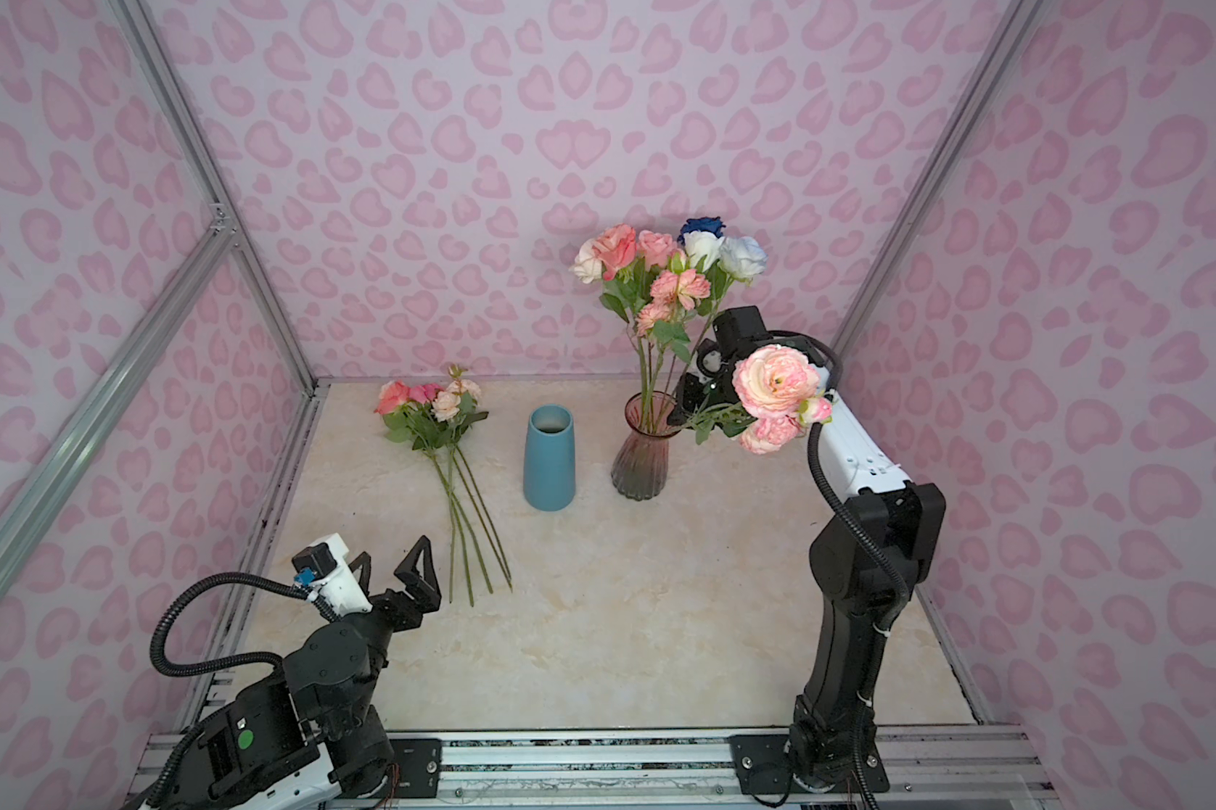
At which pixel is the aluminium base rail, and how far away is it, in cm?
(426, 781), 73.7 cm
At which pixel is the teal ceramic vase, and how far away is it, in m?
(549, 463), 0.933 m
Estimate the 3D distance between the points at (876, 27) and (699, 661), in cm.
96.0
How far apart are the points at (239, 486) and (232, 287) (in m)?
0.370
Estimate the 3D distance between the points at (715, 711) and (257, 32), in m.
1.181
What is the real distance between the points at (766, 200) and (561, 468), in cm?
59.2
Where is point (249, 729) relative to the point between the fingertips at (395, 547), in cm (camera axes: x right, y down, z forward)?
-8.3, 12.4, -19.0
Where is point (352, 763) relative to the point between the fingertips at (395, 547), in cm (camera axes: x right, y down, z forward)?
-3.7, 24.2, -5.2
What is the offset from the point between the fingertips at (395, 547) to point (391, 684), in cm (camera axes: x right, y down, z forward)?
-4.4, 24.2, 14.1
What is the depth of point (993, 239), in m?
0.821
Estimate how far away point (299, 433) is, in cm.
118.7
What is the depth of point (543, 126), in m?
0.873
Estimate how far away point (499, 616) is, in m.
0.891
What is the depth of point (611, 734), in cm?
77.5
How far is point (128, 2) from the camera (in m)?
0.710
